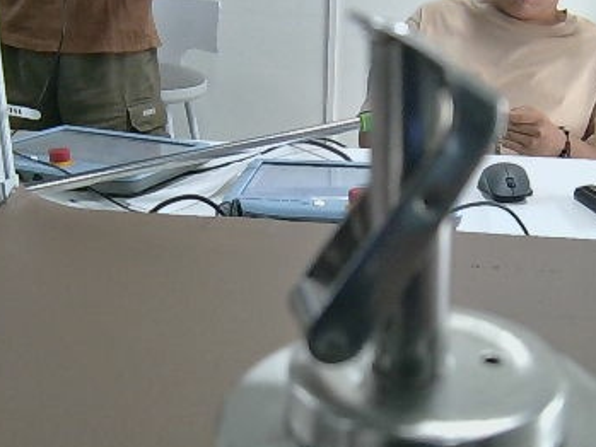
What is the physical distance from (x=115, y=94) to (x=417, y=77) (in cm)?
169.5

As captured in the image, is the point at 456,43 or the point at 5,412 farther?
the point at 456,43

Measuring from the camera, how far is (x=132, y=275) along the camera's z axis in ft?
1.895

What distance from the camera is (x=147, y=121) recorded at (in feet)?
6.062

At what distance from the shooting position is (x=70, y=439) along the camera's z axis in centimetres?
38.8

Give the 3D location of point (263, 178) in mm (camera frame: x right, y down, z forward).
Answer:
(-47, -62, 1091)

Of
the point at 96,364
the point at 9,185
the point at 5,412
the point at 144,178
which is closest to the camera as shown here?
the point at 5,412

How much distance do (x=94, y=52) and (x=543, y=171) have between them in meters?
0.982

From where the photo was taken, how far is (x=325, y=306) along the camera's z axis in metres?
0.153

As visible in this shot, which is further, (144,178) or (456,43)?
(456,43)

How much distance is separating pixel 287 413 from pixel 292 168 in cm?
98.6

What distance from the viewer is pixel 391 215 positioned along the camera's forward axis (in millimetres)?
147

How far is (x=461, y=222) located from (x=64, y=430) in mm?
694

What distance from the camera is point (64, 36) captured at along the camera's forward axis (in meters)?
1.688

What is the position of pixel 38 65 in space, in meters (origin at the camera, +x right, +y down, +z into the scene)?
(-0.545, -0.331, 1.711)

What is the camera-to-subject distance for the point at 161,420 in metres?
0.403

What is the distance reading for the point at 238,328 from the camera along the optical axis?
1.642ft

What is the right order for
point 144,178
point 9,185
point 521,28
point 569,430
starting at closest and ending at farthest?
point 569,430 < point 9,185 < point 144,178 < point 521,28

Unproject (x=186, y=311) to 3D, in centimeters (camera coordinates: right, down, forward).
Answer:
(-7.3, 5.8, 52.4)

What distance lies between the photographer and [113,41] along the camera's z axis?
1.728 meters

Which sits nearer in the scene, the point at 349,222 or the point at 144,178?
the point at 349,222

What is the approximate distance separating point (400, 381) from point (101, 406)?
0.297 metres

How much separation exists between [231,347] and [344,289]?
338 millimetres
